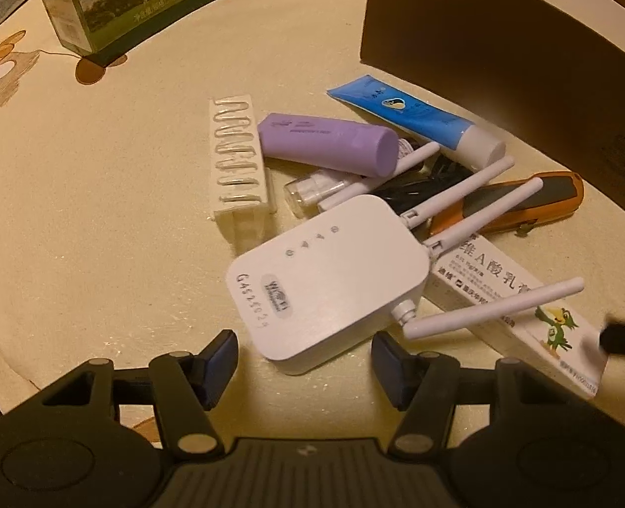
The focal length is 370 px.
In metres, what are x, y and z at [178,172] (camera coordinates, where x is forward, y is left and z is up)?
(0.235, 0.090, 0.055)

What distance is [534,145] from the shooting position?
257mm

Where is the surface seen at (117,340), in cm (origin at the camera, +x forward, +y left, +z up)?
(18.6, 11.1, -5.0)

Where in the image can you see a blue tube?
(417, 116)

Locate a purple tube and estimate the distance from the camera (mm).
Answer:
(328, 144), 194 mm

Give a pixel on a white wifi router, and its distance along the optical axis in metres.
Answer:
[333,280], 0.156 metres

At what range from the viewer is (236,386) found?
17.9cm

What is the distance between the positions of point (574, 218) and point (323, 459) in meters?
0.270

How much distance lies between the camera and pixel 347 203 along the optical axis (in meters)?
0.173

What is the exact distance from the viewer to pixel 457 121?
0.207 m

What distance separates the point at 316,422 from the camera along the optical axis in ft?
0.566

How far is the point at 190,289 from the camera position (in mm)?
201

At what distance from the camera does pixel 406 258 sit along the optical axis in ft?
0.525

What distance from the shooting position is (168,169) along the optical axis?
23.6cm

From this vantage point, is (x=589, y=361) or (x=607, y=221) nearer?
(x=589, y=361)

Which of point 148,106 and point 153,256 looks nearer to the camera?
point 153,256

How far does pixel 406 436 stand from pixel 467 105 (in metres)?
0.279

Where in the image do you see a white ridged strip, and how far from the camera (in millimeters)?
(238, 166), 187 millimeters

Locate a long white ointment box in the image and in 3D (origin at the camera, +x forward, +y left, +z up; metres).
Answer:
(532,338), at (0.167, -0.117, -0.045)

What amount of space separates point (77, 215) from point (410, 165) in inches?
8.75

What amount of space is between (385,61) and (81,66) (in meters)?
0.303

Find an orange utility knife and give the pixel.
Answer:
(516, 203)

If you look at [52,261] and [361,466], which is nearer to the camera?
[361,466]
